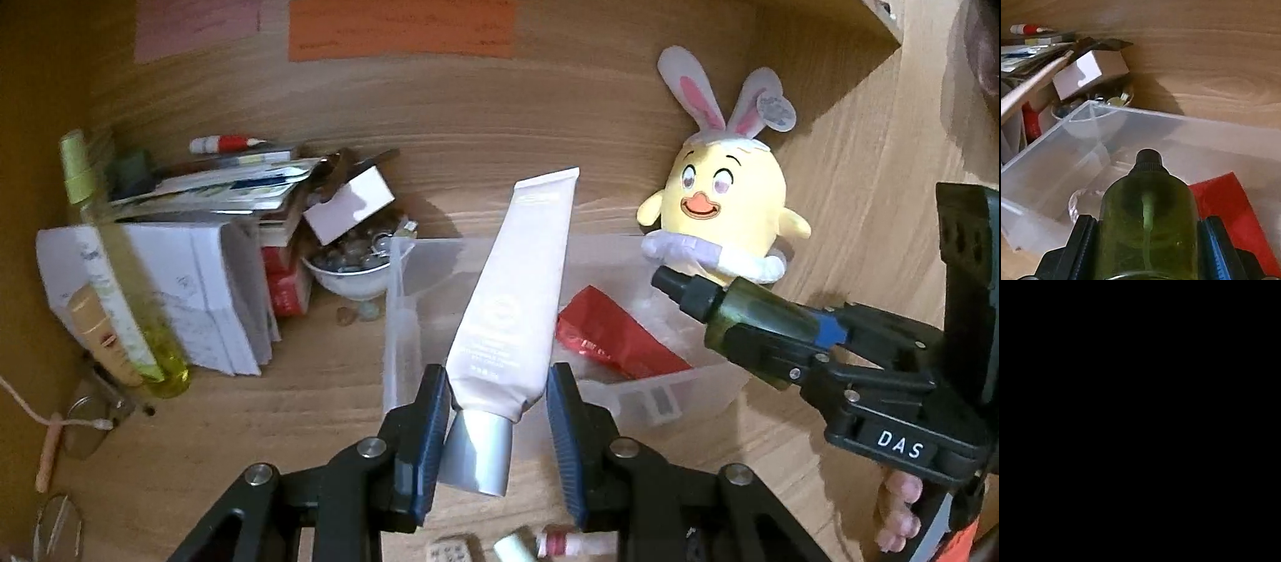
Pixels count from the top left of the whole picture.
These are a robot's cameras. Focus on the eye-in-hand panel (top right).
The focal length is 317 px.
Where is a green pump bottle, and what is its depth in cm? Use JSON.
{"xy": [1150, 243], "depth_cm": 9.1}
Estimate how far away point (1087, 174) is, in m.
0.350
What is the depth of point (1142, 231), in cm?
9.5
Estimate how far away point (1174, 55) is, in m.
0.387
